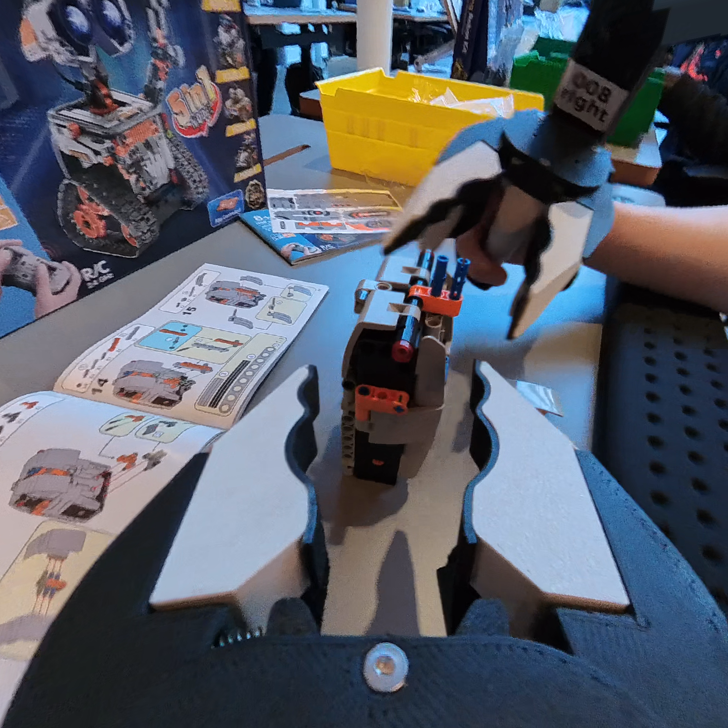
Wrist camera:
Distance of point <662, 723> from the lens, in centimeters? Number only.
4.0
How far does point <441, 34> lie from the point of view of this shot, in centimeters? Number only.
409.9
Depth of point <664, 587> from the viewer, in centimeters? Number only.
5.5
